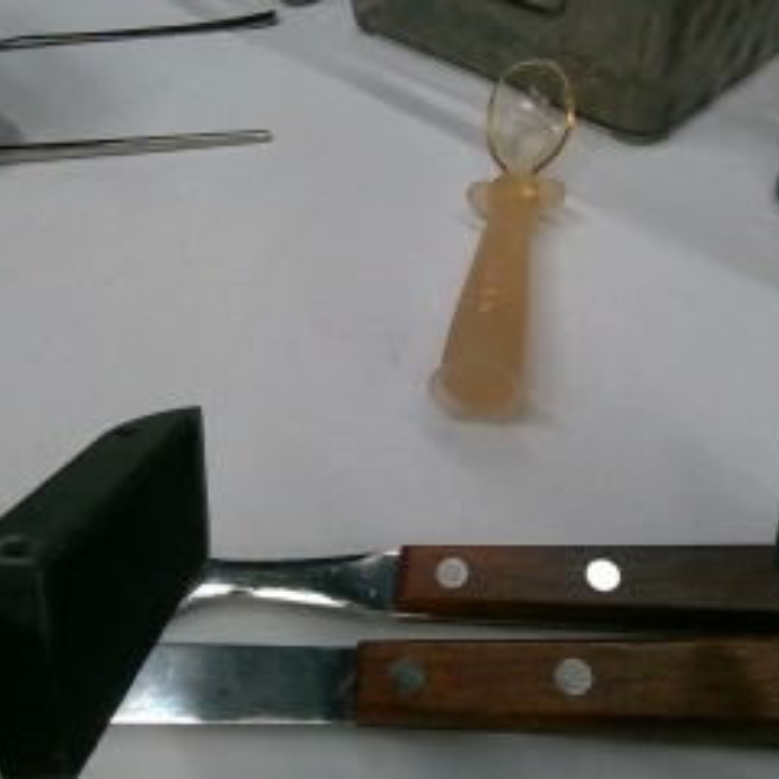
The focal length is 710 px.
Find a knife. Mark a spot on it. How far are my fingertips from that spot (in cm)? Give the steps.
Where the fingertips would meet: pixel (477, 430), depth ≈ 11.2 cm
Knife: pixel (757, 689), depth ≈ 10.9 cm
Ahead = object depth - fingertip depth = 10.9 - 11.2 = -0.3 cm
Right of the fingertips ≈ 4.4 cm
Down from the fingertips ≈ 4.0 cm
Straight-line distance = sqrt(ahead^2 + right^2 + down^2) = sqrt((-0.3)^2 + 4.4^2 + 4.0^2) = 6.0 cm
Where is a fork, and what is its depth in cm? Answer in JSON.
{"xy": [654, 589], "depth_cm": 12.2}
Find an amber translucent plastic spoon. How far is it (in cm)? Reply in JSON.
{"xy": [475, 381], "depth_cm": 15.4}
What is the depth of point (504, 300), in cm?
16.5
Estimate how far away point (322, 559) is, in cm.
13.7
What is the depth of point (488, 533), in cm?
14.1
